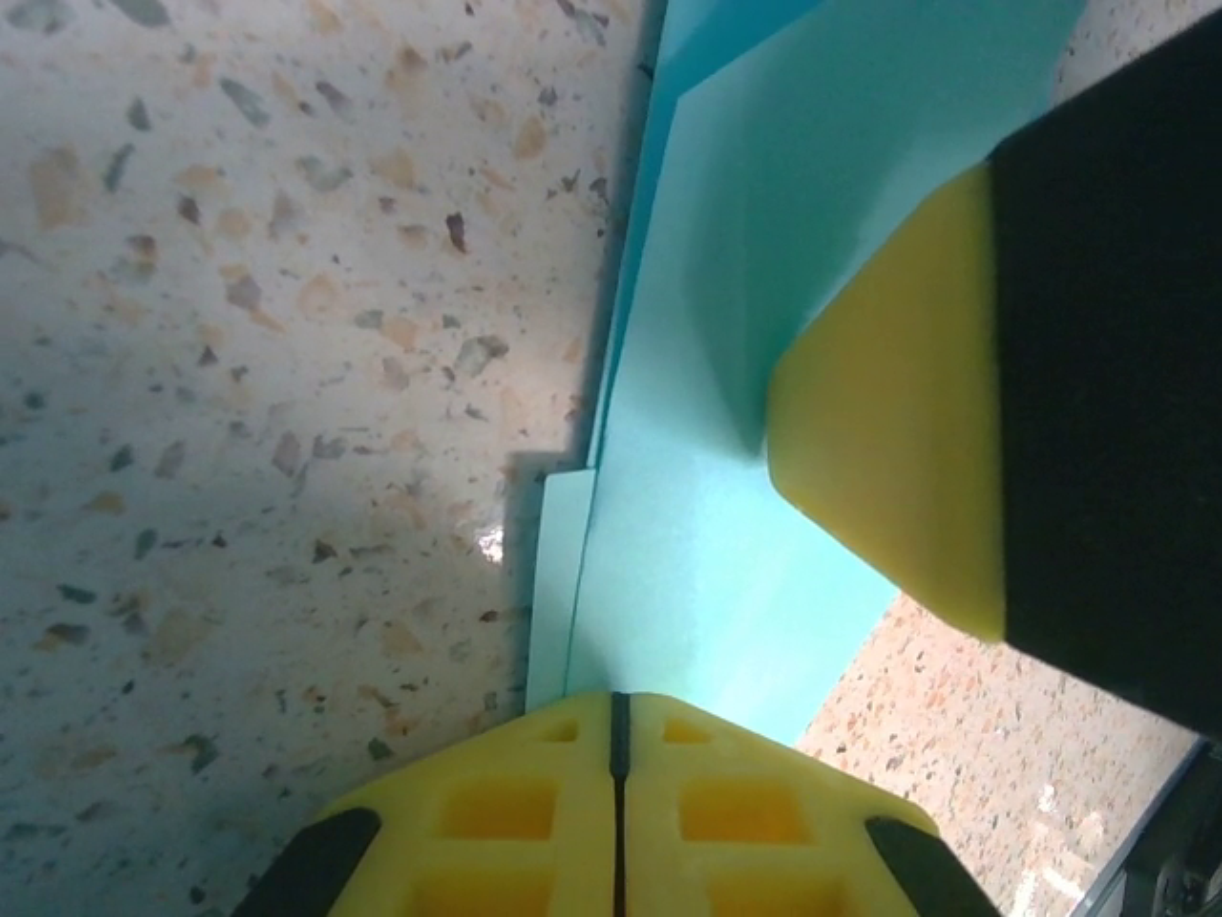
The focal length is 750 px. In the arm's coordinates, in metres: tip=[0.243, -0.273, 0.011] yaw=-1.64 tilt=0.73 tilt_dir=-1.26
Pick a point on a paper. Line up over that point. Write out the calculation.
Paper: at (718, 600)
Going straight down, the gripper lands at: (604, 718)
Error right in the image ≈ 0.019 m
Error up in the image ≈ 0.012 m
Image right, in the arm's axes = (cos(yaw), sin(yaw)) = (cos(-1.64), sin(-1.64)) = (-0.069, -0.998)
Image up, in the arm's axes = (-sin(yaw), cos(yaw)) = (0.998, -0.069)
Move = error right * image right + error up * image up = 0.019 * (-0.069, -0.998) + 0.012 * (0.998, -0.069) = (0.011, -0.020) m
Goal = tip + move = (0.243, -0.273) + (0.011, -0.020) = (0.254, -0.293) m
Distance to move = sqrt(0.011^2 + (-0.020)^2) = 0.023 m
Already lined up (within 0.02 m)? 0.023 >= 0.02, so no
